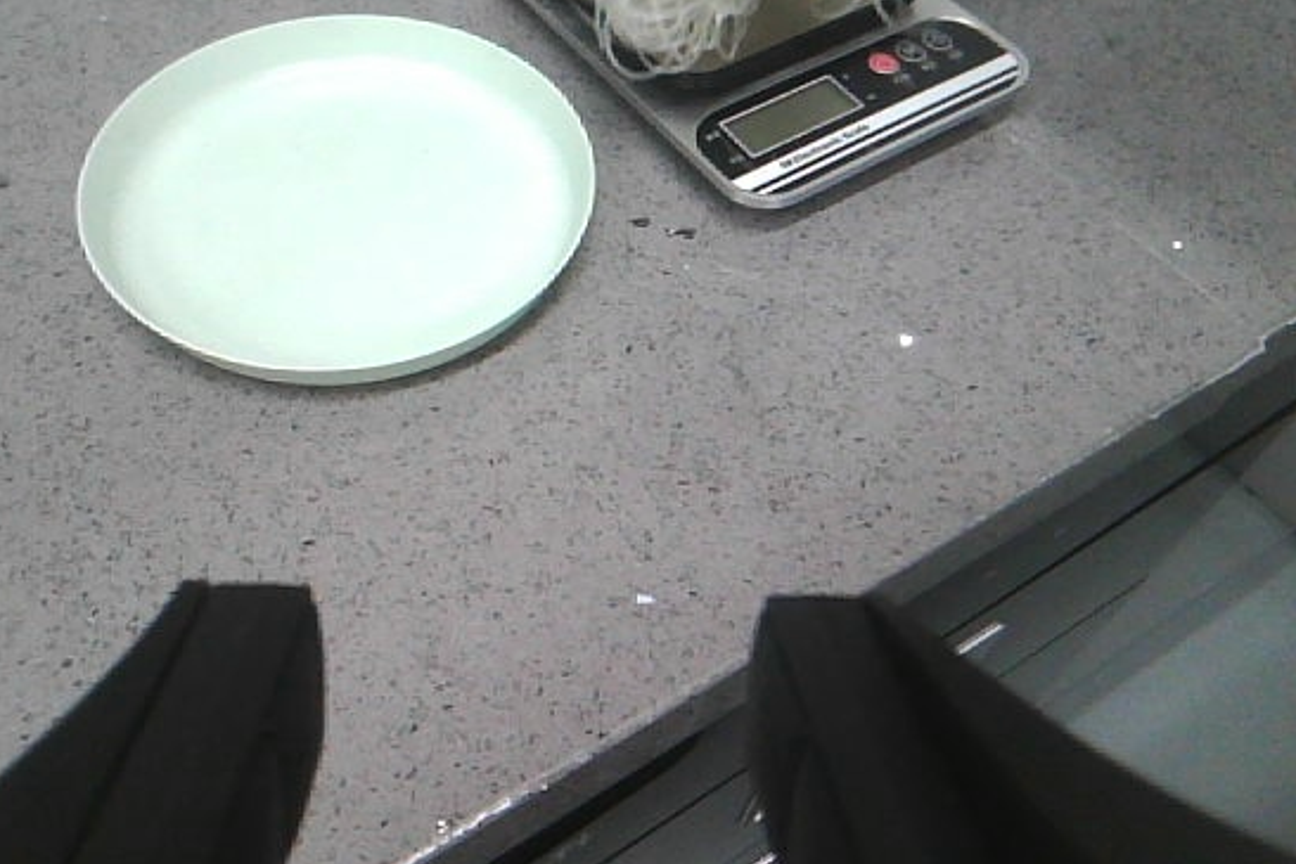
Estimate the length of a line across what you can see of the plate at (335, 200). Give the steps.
Actual size ≈ 17.9 cm
Opposite edges: (77, 200), (591, 200)
Size in the image = 591 − 77 = 514 px
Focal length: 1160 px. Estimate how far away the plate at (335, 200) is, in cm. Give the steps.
Depth = focal length × actual size ÷ size in the image = 1160 × 17.9 ÷ 514 = 40.4 cm
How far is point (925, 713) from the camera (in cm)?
9.3
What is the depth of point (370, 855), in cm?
29.7
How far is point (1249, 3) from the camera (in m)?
0.522
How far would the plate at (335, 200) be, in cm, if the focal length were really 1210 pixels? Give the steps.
Depth = focal length × actual size ÷ size in the image = 1210 × 17.9 ÷ 514 = 42.1 cm
